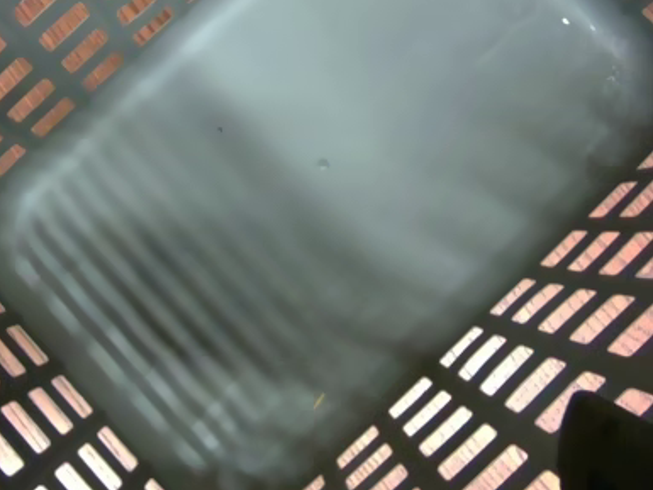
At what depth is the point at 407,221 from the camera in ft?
1.01

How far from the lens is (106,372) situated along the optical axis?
287 mm

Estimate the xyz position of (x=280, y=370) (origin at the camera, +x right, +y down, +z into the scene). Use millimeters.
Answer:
(-25, 67, 296)

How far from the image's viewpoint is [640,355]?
198 millimetres

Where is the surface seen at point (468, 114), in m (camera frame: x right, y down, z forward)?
(0.078, -0.073, 0.314)

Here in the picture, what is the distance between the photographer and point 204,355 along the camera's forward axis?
293 millimetres

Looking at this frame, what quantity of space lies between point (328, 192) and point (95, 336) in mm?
149

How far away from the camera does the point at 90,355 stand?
287 millimetres

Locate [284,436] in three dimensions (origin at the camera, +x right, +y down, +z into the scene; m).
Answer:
(-0.023, 0.101, 0.293)

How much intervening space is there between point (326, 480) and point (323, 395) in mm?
43

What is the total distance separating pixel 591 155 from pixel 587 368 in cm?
15.1

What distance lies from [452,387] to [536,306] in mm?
56

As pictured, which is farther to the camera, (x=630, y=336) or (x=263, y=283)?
(x=263, y=283)

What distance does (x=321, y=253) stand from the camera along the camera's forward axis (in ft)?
0.99

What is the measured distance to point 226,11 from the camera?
0.983 feet

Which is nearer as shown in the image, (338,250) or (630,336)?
(630,336)

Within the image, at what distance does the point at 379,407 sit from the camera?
0.30 metres

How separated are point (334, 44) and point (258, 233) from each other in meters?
0.11

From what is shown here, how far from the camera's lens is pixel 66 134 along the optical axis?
28.7 centimetres

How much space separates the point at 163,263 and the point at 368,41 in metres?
0.17
